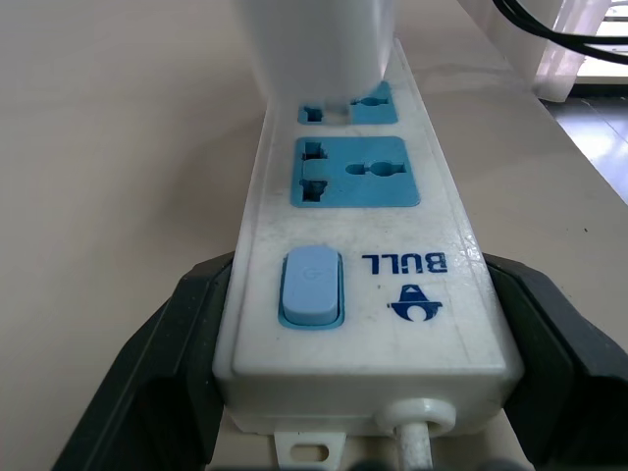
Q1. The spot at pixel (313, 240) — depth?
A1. About 91 mm

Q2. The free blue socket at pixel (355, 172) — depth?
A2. About 115 mm

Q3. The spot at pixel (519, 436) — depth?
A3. About 72 mm

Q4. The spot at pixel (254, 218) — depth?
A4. About 98 mm

